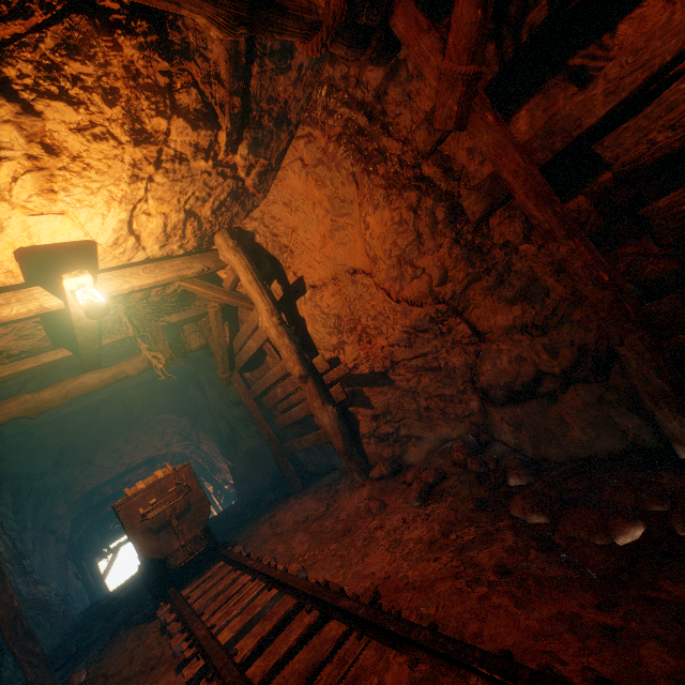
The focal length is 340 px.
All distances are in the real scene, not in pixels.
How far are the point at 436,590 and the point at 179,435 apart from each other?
1300 cm

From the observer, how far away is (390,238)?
3830 millimetres

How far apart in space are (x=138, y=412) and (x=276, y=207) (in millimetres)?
9059

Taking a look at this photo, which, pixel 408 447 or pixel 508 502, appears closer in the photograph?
pixel 508 502

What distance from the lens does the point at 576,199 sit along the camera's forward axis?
99.3 inches

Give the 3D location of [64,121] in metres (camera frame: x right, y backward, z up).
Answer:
(-2.11, -2.61, 1.68)

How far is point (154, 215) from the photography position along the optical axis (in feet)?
14.0

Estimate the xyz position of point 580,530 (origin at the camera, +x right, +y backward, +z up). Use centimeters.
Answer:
(142, -204, -112)

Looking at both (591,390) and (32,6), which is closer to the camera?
(32,6)

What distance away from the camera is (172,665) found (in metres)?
3.47

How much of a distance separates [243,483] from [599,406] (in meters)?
9.15

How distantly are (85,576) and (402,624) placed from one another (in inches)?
552

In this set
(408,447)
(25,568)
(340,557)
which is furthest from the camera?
(25,568)

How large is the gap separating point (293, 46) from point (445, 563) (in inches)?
180

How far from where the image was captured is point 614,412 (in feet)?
9.04

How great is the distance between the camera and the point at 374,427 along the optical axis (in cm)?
502

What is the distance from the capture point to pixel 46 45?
213 centimetres

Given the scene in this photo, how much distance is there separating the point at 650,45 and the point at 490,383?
2772 mm

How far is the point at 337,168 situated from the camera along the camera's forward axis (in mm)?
4121

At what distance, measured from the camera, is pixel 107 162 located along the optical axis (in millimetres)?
3125

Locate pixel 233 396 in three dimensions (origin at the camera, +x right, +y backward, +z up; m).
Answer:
(-2.91, -9.19, -1.45)

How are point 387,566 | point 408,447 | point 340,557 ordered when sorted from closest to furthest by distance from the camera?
1. point 387,566
2. point 340,557
3. point 408,447

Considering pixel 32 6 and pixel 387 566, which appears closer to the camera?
pixel 32 6
